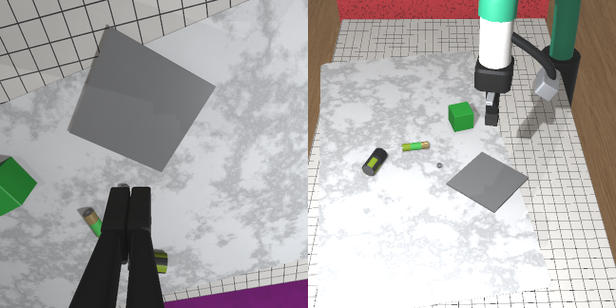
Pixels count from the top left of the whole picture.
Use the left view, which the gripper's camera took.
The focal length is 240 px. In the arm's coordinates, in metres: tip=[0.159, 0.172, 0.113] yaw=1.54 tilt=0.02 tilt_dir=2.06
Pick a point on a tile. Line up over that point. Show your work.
Tile: pixel (139, 102)
Where the gripper would land: (139, 111)
Error right in the picture ≈ 0.000 m
Error up in the picture ≈ 0.009 m
Picture right, in the arm's axes = (cos(yaw), sin(yaw)) = (cos(1.54), sin(1.54)) = (0.031, 1.000)
Picture up, in the arm's axes = (-sin(yaw), cos(yaw)) = (-1.000, 0.031)
Move = error right × picture right + error up × picture up = 0.000 × (0.031, 1.000) + 0.009 × (-1.000, 0.031) = (-0.009, 0.000) m
New position = tip + move = (0.159, 0.172) + (-0.009, 0.000) = (0.150, 0.172) m
Distance to move = √((-0.009)² + 0.000²) = 0.009 m
Lined up before moving (within 0.02 m)? 0.009 < 0.02, so yes
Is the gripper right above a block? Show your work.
Block: pixel (0, 189)
Where the gripper would land: (139, 111)
Error right in the picture ≈ -0.131 m
Error up in the picture ≈ -0.062 m
Picture right, in the arm's axes = (cos(yaw), sin(yaw)) = (cos(1.54), sin(1.54)) = (0.031, 1.000)
Picture up, in the arm's axes = (-sin(yaw), cos(yaw)) = (-1.000, 0.031)
Move = error right × picture right + error up × picture up = -0.131 × (0.031, 1.000) + (-0.062) × (-1.000, 0.031) = (0.058, -0.133) m
New position = tip + move = (0.159, 0.172) + (0.058, -0.133) = (0.217, 0.039) m
Distance to move = √(0.058² + (-0.133)²) = 0.145 m
Lined up (within 0.02 m)? 0.145 ≥ 0.02, so no
